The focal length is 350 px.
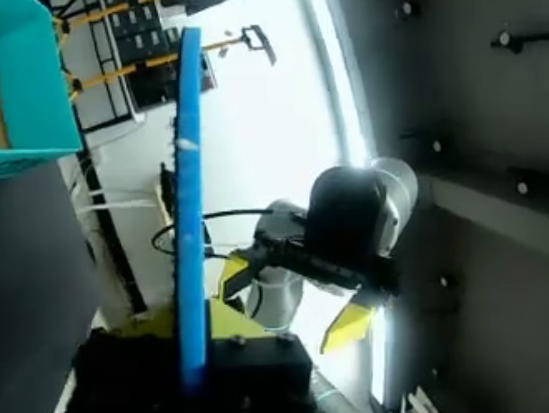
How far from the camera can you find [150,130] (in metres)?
2.885

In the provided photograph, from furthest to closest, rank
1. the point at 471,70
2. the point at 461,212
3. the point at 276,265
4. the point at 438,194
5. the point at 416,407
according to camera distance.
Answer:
1. the point at 416,407
2. the point at 438,194
3. the point at 461,212
4. the point at 471,70
5. the point at 276,265

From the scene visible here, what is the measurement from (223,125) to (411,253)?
251.8 cm

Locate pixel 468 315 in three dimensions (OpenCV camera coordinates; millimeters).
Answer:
(2269, 1243, 3427)

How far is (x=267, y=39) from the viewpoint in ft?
7.324

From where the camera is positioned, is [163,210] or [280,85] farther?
[280,85]

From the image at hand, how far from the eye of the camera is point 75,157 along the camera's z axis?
2799mm

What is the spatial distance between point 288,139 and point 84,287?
271.4 cm

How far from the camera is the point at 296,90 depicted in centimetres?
318.3

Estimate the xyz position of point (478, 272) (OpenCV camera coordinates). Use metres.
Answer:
(2.170, 0.706, 3.182)

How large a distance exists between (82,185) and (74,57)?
1188 millimetres

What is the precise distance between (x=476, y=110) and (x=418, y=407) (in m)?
3.725

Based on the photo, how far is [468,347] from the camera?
137.10 inches

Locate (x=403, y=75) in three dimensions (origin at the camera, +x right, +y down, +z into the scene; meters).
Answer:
(1.377, -1.270, 3.250)

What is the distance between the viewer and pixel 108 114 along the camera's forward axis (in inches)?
108.82

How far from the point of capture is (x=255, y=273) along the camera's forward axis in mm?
290

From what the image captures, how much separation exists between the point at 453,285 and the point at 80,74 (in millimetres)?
4408

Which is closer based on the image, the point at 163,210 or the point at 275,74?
the point at 163,210

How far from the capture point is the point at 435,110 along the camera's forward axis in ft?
10.378

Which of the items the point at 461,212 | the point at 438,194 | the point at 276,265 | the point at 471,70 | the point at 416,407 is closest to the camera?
the point at 276,265

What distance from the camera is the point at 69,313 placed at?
0.619m

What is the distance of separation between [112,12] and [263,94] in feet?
4.972
